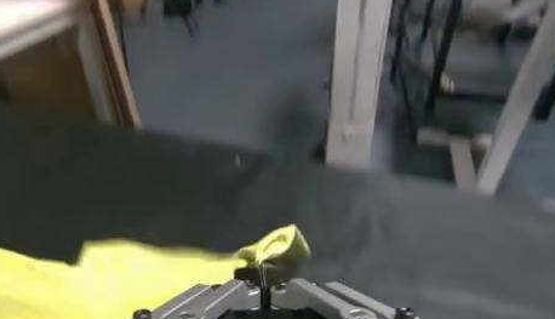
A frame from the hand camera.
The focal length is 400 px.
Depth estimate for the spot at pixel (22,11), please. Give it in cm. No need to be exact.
Approx. 101 centimeters

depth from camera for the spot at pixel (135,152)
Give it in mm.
Approx. 445 millimeters

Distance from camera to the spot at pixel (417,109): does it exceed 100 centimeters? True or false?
True

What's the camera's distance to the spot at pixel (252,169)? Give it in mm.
Approx. 421 millimeters

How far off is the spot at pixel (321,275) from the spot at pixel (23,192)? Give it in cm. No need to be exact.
Approx. 31 centimeters

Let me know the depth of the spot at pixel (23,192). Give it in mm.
Approx. 382 millimeters

